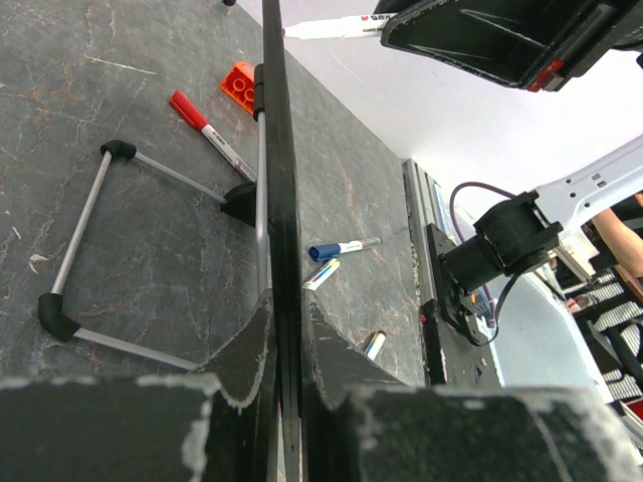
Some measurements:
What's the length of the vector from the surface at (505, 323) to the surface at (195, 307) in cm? 56.4 cm
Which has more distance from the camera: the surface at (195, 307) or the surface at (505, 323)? the surface at (505, 323)
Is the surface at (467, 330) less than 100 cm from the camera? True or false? true
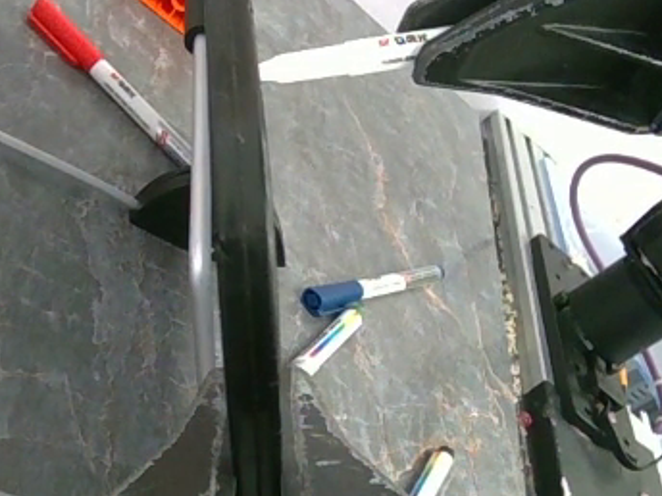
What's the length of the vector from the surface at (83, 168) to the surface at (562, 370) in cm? 33.8 cm
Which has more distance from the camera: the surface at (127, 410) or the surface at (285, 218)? the surface at (285, 218)
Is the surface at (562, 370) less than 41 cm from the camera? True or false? false
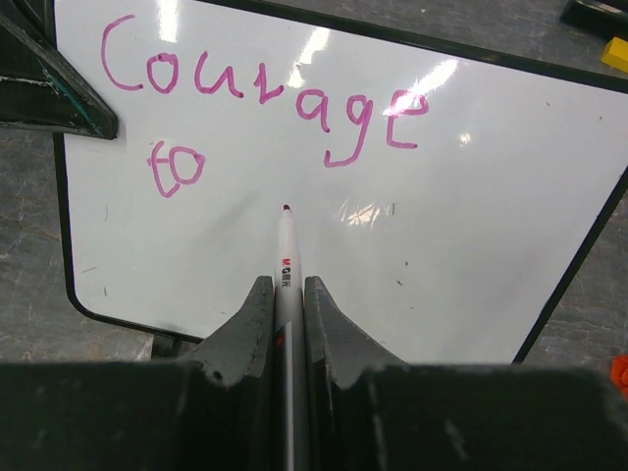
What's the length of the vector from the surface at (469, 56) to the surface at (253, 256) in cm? 15.4 cm
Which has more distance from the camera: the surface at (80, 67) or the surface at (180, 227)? the surface at (180, 227)
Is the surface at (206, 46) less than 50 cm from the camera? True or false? true
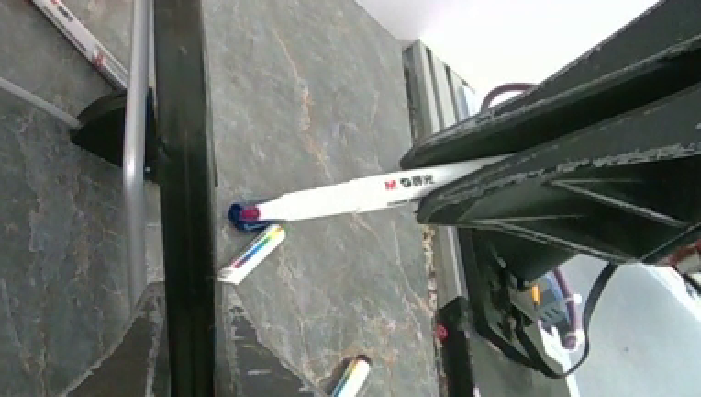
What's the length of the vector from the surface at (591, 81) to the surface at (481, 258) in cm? 36.7 cm
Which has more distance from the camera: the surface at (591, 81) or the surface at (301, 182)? the surface at (301, 182)
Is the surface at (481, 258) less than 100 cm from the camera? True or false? true
